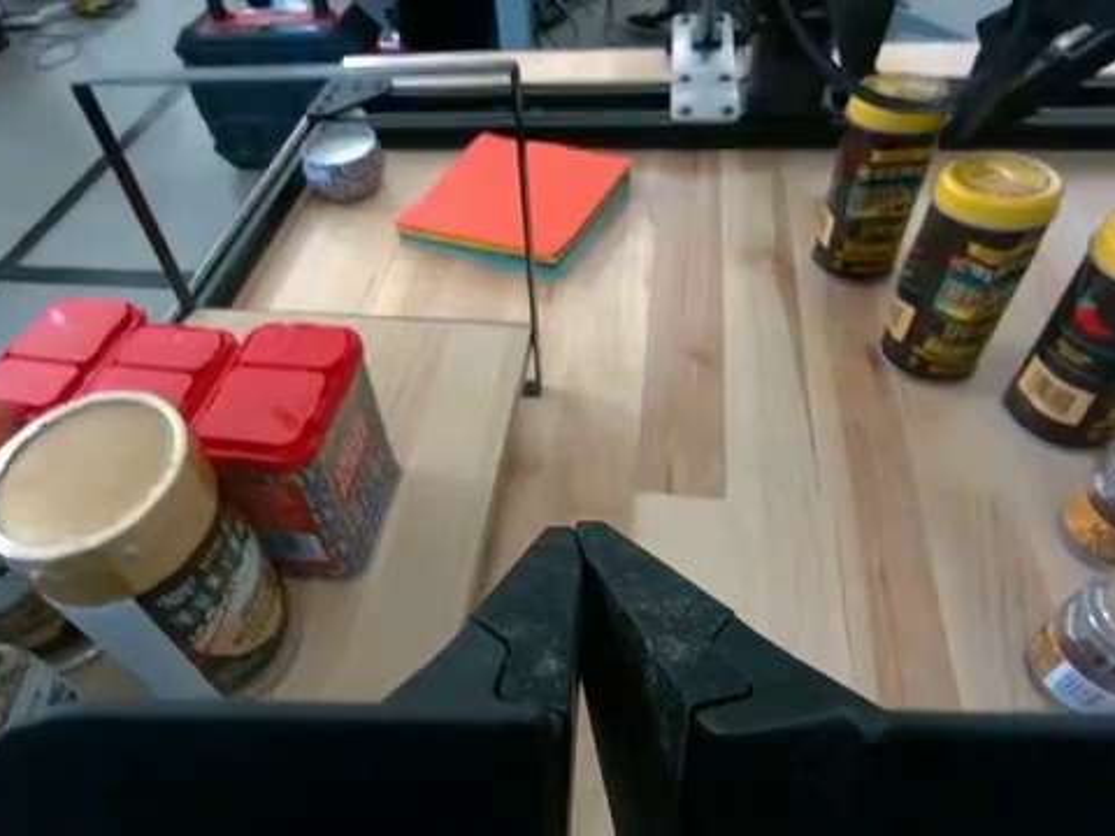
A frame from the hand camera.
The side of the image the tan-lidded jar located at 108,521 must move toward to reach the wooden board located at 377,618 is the right.
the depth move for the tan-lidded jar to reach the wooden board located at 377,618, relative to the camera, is farther
